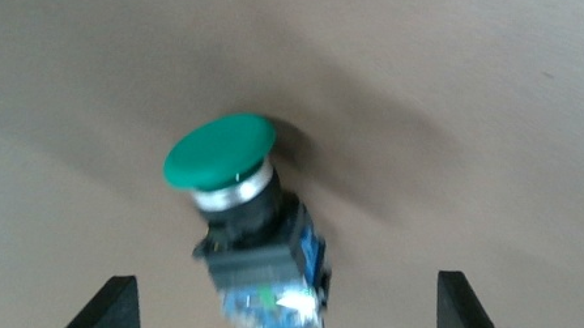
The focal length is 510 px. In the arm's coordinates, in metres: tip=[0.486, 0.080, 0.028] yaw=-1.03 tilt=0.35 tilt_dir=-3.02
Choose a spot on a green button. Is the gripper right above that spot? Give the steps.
Green button: pixel (243, 226)
Spot straight below the gripper: (299, 253)
Gap right in the picture ~ -0.019 m
Gap up in the picture ~ 0.011 m
Picture right, in the arm's axes = (cos(yaw), sin(yaw)) = (cos(-1.03), sin(-1.03)) = (0.515, -0.857)
Picture up, in the arm's axes = (-sin(yaw), cos(yaw)) = (0.857, 0.515)
Move = gap right * picture right + gap up * picture up = -0.019 * (0.515, -0.857) + 0.011 * (0.857, 0.515) = (0.000, 0.022) m
Goal = tip + move = (0.486, 0.080) + (0.000, 0.022) = (0.486, 0.102) m
Length of the move = sqrt(0.000**2 + 0.022**2) = 0.022 m
Lined up (within 0.02 m)? 0.022 >= 0.02, so no
